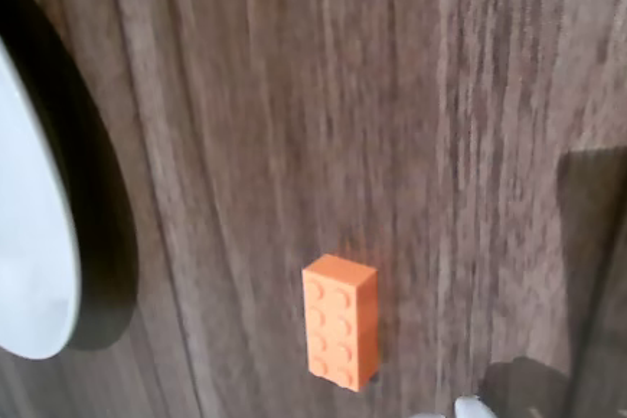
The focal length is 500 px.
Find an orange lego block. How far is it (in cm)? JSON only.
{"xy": [340, 287], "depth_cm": 12.4}
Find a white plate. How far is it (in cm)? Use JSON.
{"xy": [23, 260], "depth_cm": 20.5}
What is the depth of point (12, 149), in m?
0.18
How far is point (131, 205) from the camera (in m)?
0.17
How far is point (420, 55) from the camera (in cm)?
10.3
